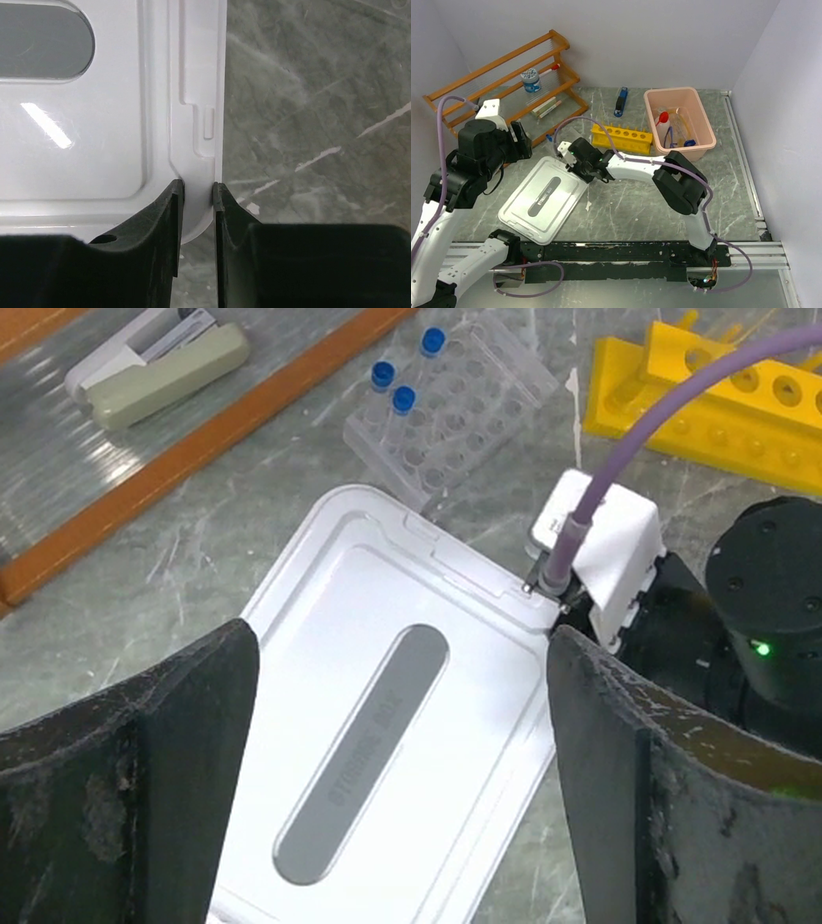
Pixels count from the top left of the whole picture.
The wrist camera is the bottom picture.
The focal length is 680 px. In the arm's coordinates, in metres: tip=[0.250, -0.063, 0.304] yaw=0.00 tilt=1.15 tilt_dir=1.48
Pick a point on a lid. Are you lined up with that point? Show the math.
Lid: pixel (378, 720)
Going straight down, the gripper lands at: (323, 690)
Offset right in the picture ≈ 0.035 m
Offset up in the picture ≈ -0.017 m
Picture right, in the arm's axes = (cos(yaw), sin(yaw)) = (cos(0.00), sin(0.00)) = (1.000, 0.000)
Picture up, in the arm's axes = (-sin(yaw), cos(yaw)) = (0.000, 1.000)
Move = offset right × picture right + offset up × picture up = 0.035 × (1.000, 0.000) + (-0.017) × (0.000, 1.000) = (0.035, -0.017) m
New position = tip + move = (0.250, -0.063) + (0.035, -0.017) = (0.285, -0.080) m
Distance to move = √(0.035² + (-0.017)²) = 0.039 m
Lined up (within 0.02 m)? 0.039 ≥ 0.02, so no
